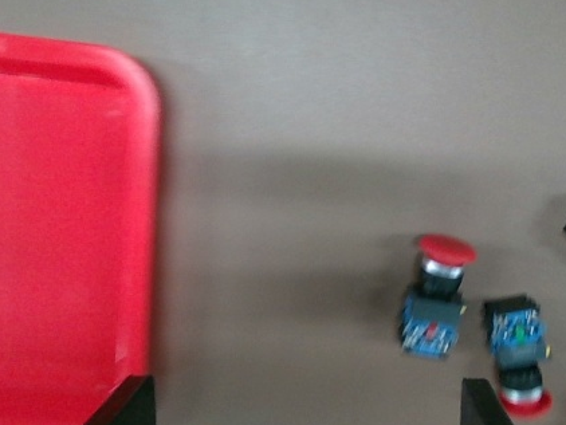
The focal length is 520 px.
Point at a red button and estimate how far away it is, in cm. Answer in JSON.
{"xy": [447, 250], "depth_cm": 34.1}
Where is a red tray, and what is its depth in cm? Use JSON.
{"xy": [35, 132], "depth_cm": 34.2}
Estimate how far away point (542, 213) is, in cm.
36.7
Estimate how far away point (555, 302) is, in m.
0.38
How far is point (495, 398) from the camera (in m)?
0.14
